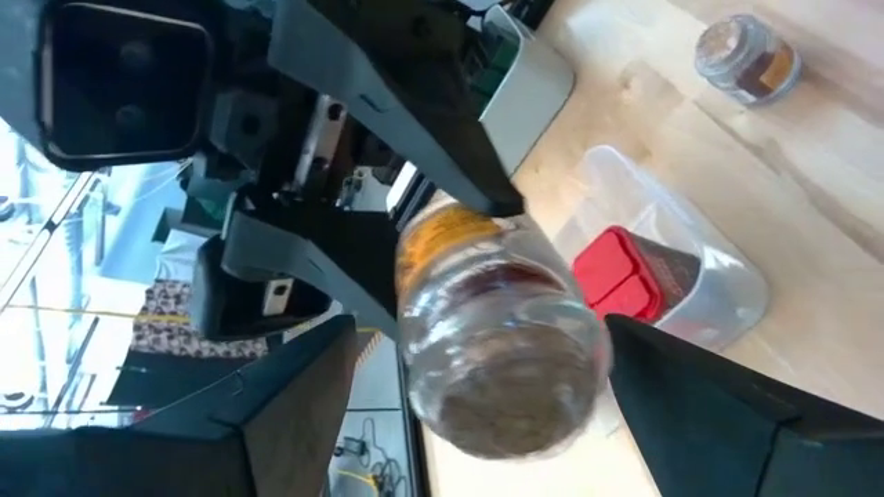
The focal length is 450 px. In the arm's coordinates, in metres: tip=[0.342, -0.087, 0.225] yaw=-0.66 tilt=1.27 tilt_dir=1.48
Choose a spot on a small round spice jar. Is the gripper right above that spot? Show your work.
Small round spice jar: pixel (747, 61)
Going straight down, the gripper lands at: (487, 330)
Error right in the picture: about 0.038 m
Error up in the picture: about 0.203 m
Picture right, in the arm's axes = (cos(yaw), sin(yaw)) = (cos(-0.66), sin(-0.66)) = (0.790, -0.613)
Picture up, in the arm's axes = (-sin(yaw), cos(yaw)) = (0.613, 0.790)
Move = error right * picture right + error up * picture up = 0.038 * (0.790, -0.613) + 0.203 * (0.613, 0.790) = (0.154, 0.137) m
New position = tip + move = (0.342, -0.087) + (0.154, 0.137) = (0.496, 0.050) m
Distance to move = sqrt(0.154^2 + 0.137^2) = 0.206 m
Lined up (within 0.02 m)? 0.206 >= 0.02, so no
